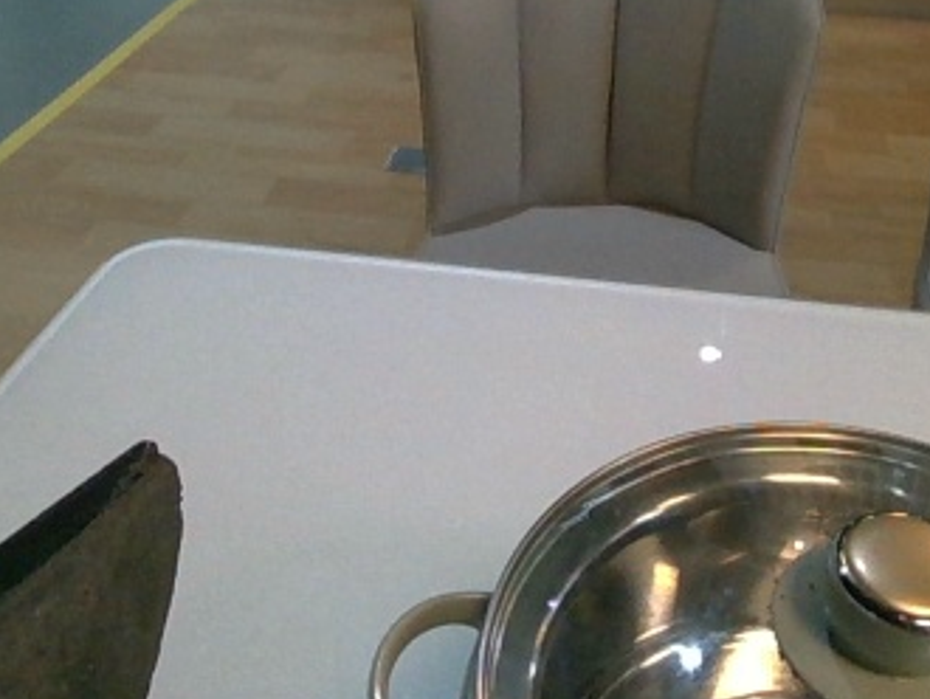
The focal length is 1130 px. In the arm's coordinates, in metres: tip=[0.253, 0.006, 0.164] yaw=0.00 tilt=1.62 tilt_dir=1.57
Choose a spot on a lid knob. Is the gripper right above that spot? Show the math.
Lid knob: at (908, 587)
Spot straight below the gripper: below the picture
Offset right in the picture ≈ 0.102 m
Offset up in the picture ≈ 0.157 m
Picture right, in the arm's axes = (cos(yaw), sin(yaw)) = (cos(0.00), sin(0.00)) = (1.000, 0.000)
Picture up, in the arm's axes = (-sin(yaw), cos(yaw)) = (0.000, 1.000)
Move = offset right × picture right + offset up × picture up = 0.102 × (1.000, 0.000) + 0.157 × (0.000, 1.000) = (0.102, 0.157) m
Goal = tip + move = (0.253, 0.006) + (0.102, 0.157) = (0.355, 0.163) m
Length of the move = √(0.102² + 0.157²) = 0.187 m
Lined up (within 0.02 m)? 0.187 ≥ 0.02, so no
